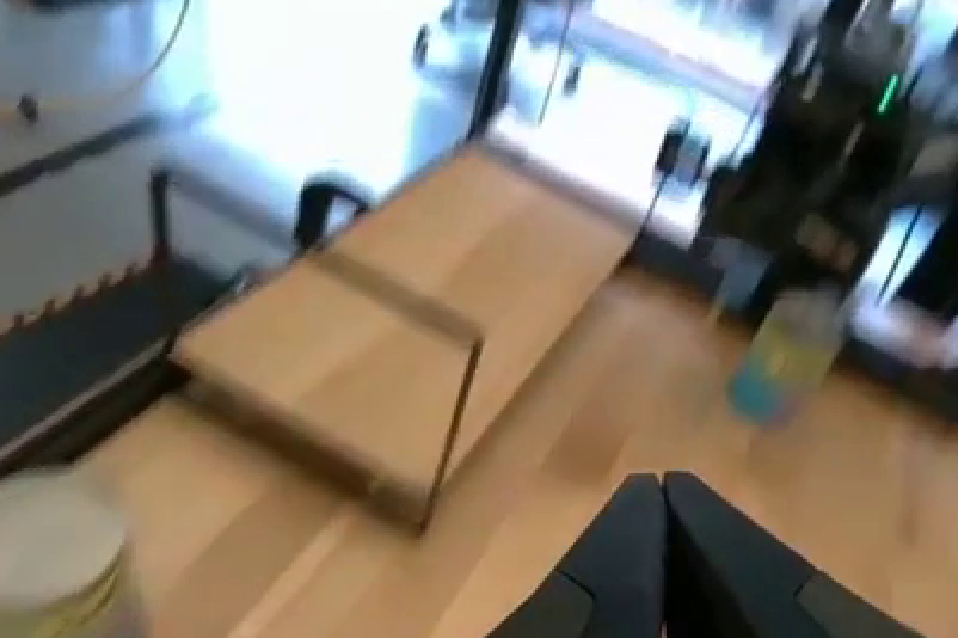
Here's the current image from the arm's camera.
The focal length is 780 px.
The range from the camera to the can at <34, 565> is 32.9 cm.
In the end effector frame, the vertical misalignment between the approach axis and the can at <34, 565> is 13.5 cm down.
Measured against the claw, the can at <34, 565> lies left.
